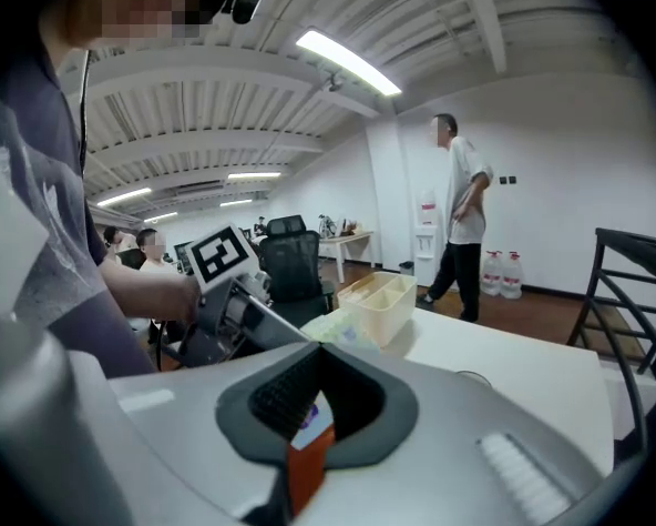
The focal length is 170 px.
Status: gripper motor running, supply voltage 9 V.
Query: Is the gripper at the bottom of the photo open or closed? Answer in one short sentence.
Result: I can't tell for sure, because its jaws aren't clearly visible.
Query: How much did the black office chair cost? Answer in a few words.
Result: Can't tell from the photo.
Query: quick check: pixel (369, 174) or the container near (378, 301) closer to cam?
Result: the container near (378, 301)
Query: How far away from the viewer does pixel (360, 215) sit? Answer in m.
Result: 3.07 metres
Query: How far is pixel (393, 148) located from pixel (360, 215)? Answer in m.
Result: 1.31 metres
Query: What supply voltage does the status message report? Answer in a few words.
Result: 9 V.
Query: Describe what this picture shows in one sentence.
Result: A wide-angle view of a white-walled office shows a person in a white shirt standing near a water dispenser, a black office chair, a table with a pale plastic bin, and someone close to the camera on the left holding a device with a black-and-white square marker.
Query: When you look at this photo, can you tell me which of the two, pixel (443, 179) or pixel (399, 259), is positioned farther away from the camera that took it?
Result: pixel (399, 259)
